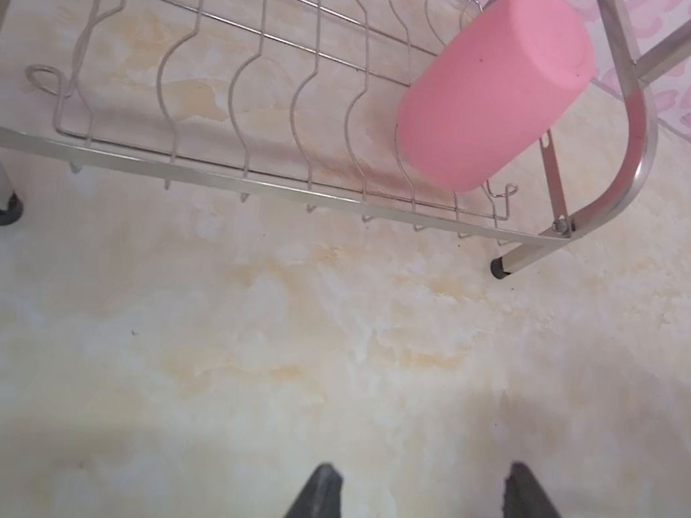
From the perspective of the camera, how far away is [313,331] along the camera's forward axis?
0.919 feet

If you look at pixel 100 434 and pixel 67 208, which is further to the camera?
pixel 67 208

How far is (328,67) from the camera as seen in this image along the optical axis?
0.34 m

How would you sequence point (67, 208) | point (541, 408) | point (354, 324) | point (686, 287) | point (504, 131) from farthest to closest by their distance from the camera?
point (686, 287), point (541, 408), point (354, 324), point (67, 208), point (504, 131)

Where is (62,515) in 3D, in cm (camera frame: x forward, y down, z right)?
(21.8, 10.2, -11.8)

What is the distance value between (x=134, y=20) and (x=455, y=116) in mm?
211

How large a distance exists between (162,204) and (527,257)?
24.4 cm

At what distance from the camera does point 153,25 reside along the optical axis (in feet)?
0.99

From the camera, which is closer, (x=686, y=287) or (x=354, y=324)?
(x=354, y=324)

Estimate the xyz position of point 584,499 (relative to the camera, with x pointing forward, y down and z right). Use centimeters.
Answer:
(31.5, 17.0, 18.1)

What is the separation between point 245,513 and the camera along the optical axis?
0.788 feet

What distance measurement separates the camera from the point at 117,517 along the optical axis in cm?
22.4

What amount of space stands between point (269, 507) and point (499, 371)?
0.17 metres

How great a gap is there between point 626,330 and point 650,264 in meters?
0.10

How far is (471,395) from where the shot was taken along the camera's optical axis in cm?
30.6

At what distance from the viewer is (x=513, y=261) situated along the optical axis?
32.4 centimetres

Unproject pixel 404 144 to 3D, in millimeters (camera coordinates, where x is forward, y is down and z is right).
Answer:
(278, -69, 39)

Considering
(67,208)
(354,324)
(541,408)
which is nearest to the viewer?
(67,208)

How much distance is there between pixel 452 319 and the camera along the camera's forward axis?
0.32 m

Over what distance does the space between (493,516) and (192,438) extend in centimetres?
19.3

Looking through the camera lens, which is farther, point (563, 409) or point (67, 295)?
point (563, 409)

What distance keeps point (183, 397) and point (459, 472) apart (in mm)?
173

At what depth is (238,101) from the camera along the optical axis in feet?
1.01
